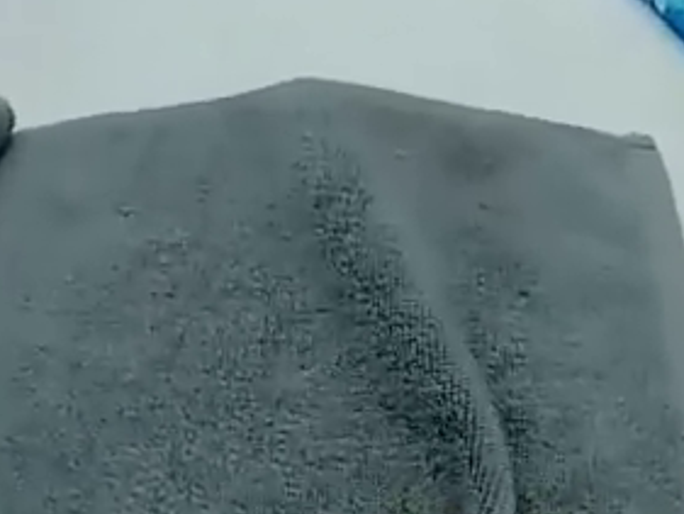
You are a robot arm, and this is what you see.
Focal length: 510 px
**Question:** The surface at (500,390) — depth (inches)?
**Answer:** 4.9

**Question:** Farther one, the surface at (283,271) or the surface at (573,69)?
**Answer:** surface at (573,69)

**Question:** Depth of the surface at (544,96) from the viewer (inches)?
**Answer:** 8.1

**Question:** How much distance lies between the surface at (283,271) and the surface at (573,69), point to point (inches)?
**Answer:** 6.7

**Question:** Checking: how far is the surface at (471,113) from my camera right now (inches)?
**Answer:** 7.5

